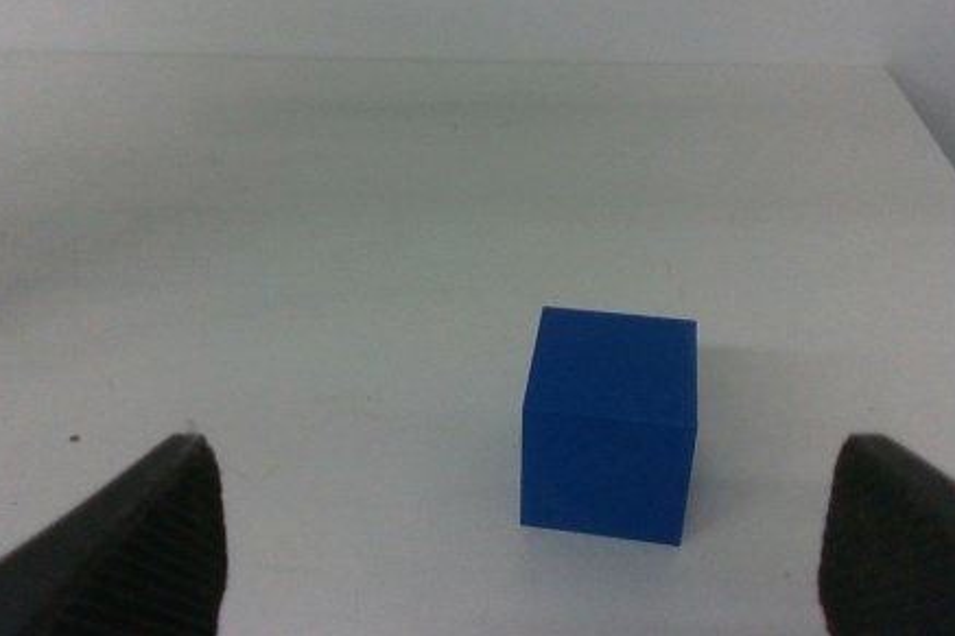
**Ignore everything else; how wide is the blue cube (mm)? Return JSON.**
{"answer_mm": 48}

